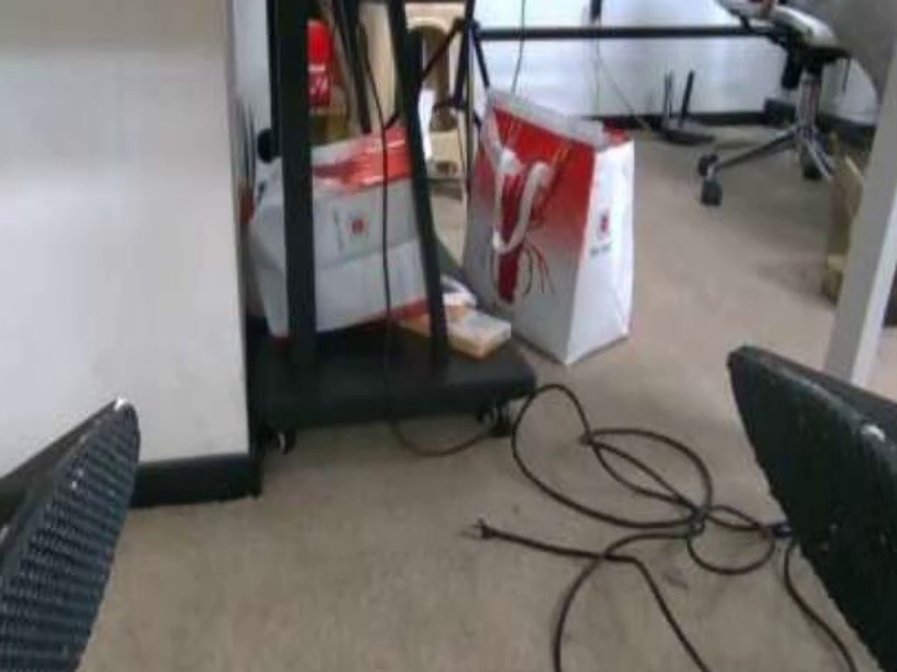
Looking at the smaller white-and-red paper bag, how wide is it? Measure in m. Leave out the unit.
0.31
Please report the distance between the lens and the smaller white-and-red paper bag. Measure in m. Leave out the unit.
1.20
